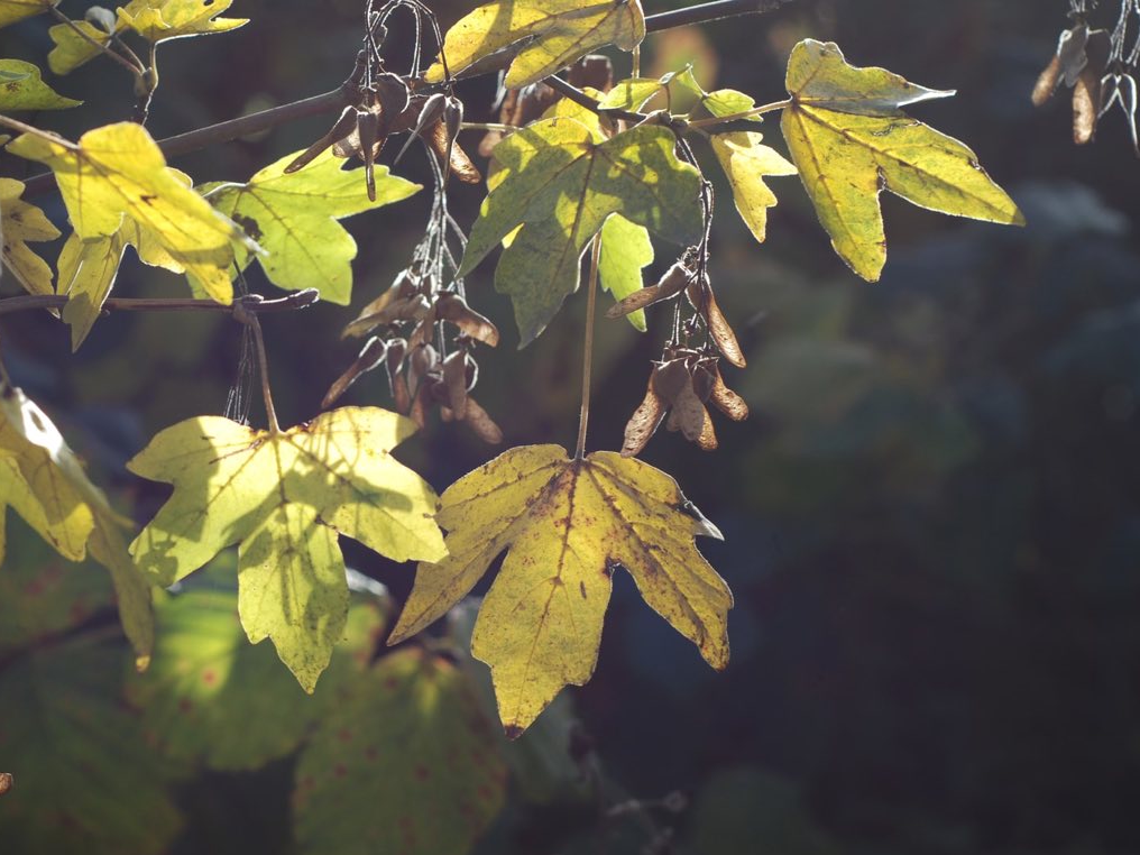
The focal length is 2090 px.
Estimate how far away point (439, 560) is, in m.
0.411
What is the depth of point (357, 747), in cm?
62.6
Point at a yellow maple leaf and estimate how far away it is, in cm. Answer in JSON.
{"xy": [566, 567], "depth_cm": 41.9}
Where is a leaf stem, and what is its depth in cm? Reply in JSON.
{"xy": [588, 345], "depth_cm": 41.2}
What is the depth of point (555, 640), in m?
0.414
